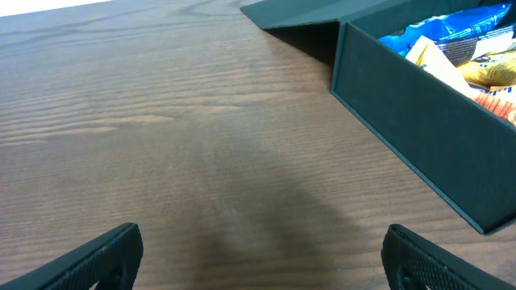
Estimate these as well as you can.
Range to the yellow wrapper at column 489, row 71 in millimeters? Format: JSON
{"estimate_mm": 244}

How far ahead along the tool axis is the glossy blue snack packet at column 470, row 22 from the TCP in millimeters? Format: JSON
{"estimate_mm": 227}

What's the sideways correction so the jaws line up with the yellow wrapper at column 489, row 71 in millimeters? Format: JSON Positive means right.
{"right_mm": 217}

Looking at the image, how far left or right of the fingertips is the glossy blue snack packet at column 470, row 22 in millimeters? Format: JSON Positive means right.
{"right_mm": 218}

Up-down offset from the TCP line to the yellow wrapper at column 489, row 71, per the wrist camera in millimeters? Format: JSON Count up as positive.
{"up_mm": 28}

